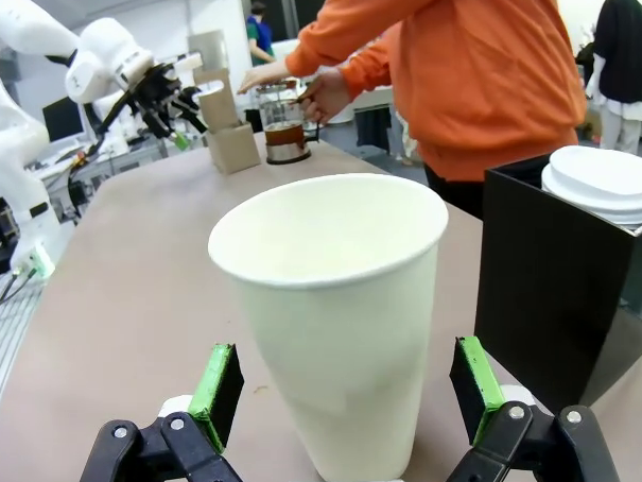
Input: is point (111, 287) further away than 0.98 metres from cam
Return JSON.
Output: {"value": false}
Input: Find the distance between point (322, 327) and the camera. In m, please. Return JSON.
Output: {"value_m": 0.114}
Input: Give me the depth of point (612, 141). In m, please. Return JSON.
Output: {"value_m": 1.886}
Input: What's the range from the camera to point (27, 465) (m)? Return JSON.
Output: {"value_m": 0.212}
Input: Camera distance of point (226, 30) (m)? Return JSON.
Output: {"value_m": 5.737}
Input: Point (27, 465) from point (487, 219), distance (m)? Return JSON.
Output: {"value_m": 0.405}
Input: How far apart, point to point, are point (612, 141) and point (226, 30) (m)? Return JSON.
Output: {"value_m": 5.924}
